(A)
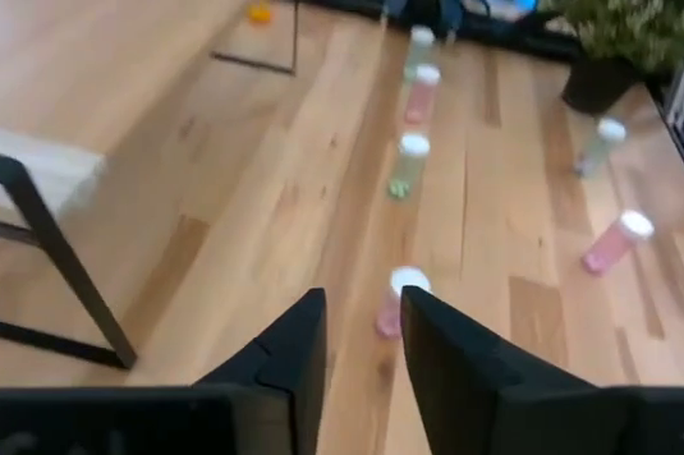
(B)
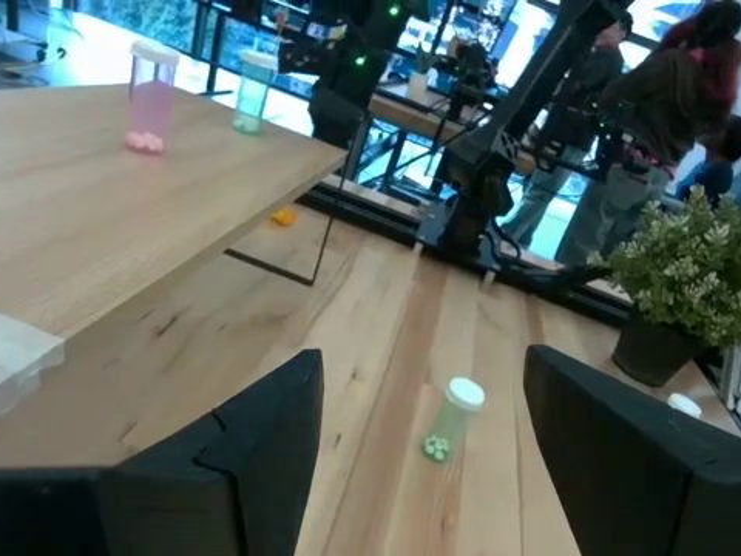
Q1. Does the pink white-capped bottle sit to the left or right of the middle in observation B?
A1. Left

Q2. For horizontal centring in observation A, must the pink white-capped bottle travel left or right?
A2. Left

